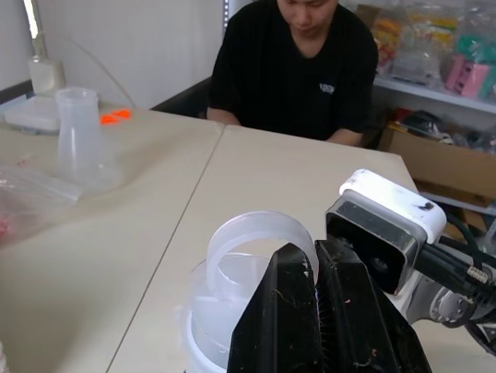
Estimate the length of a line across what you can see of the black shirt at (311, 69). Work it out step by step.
Actual size ~ 44.0 cm
Opposite edges: (220, 53), (372, 80)
Size in the image = sqrt((372 - 220)**2 + (80 - 53)**2) = 154 px
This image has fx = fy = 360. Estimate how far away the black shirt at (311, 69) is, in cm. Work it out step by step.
Distance from the camera = focal length * actual size / size in the image = 360 * 44.0 / 154 = 102.9 cm
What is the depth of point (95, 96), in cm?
48.3
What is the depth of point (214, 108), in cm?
105.5
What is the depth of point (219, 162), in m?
0.656
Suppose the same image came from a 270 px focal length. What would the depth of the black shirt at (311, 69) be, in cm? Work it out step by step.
Distance from the camera = focal length * actual size / size in the image = 270 * 44.0 / 154 = 77.1 cm
